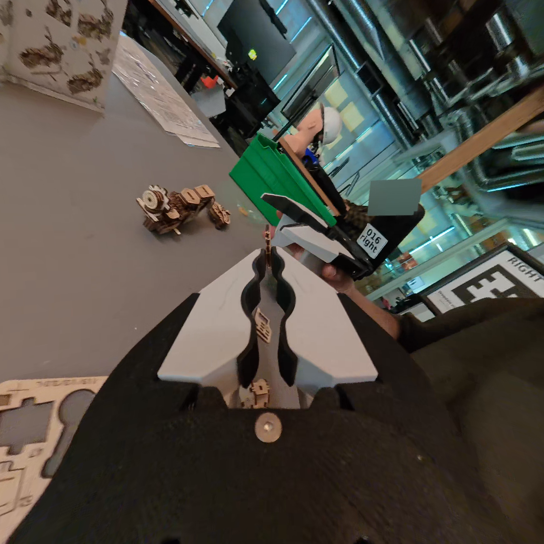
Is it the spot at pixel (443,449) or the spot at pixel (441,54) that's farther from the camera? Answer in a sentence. Of the spot at pixel (443,449) and the spot at pixel (441,54), the one farther from the camera is the spot at pixel (441,54).
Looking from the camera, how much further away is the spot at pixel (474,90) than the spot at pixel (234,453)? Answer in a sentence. From the viewpoint, the spot at pixel (474,90) is farther than the spot at pixel (234,453) by approximately 113.4 inches.
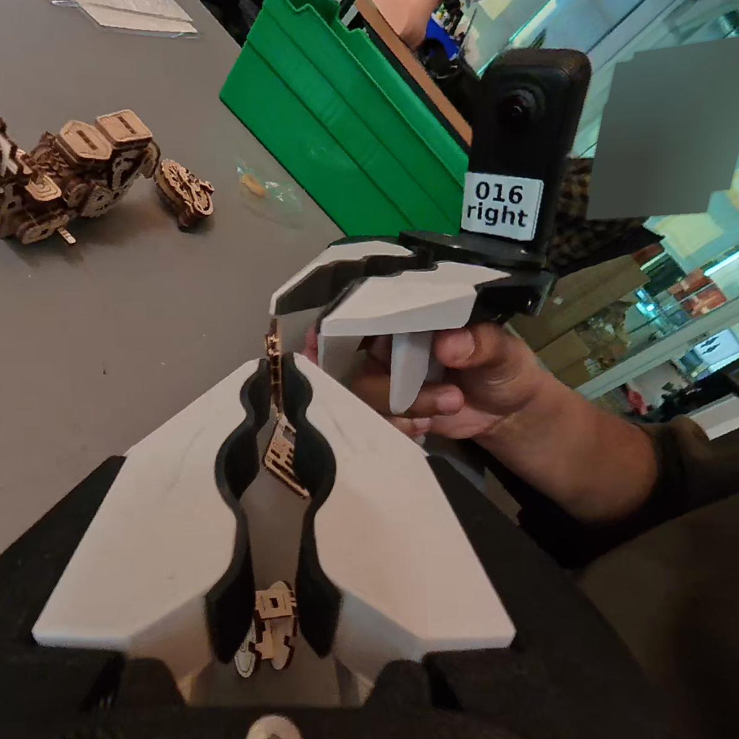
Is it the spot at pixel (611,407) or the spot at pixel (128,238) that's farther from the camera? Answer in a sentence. Of the spot at pixel (611,407) and the spot at pixel (128,238), the one farther from the camera is the spot at pixel (611,407).
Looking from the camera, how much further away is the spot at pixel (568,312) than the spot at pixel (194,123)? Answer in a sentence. From the viewpoint, the spot at pixel (568,312) is farther than the spot at pixel (194,123) by approximately 156.9 inches.
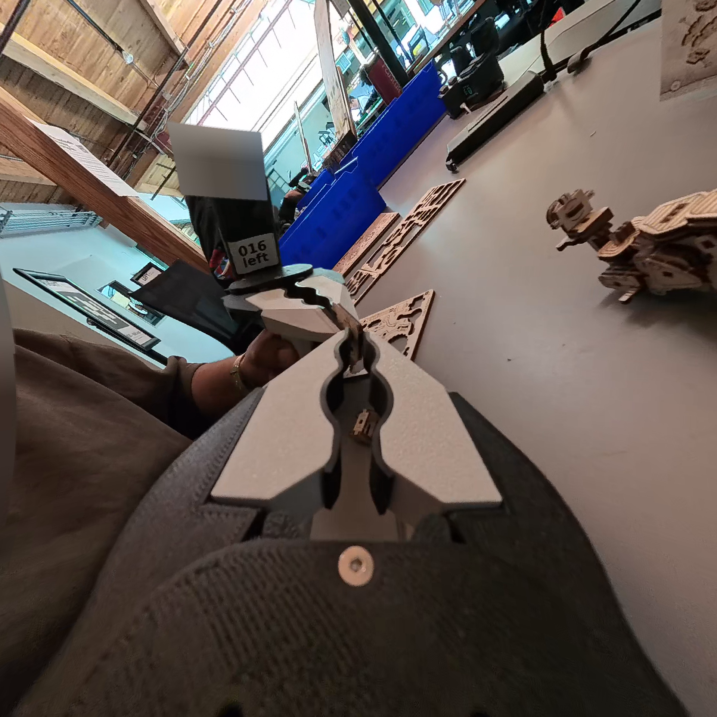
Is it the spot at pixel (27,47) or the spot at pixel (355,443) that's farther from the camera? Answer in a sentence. Of the spot at pixel (27,47) and the spot at pixel (355,443), the one farther from the camera is the spot at pixel (27,47).
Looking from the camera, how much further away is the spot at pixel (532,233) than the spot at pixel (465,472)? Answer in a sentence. From the viewpoint, the spot at pixel (532,233) is farther than the spot at pixel (465,472) by approximately 6.5 inches.
